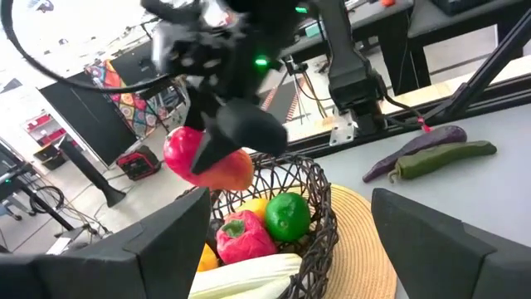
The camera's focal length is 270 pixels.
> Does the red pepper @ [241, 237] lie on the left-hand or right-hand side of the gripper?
left
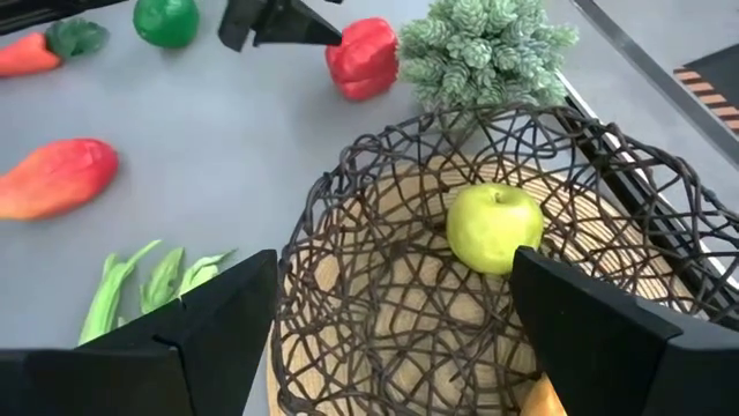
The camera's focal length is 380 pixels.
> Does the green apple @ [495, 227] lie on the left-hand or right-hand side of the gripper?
right
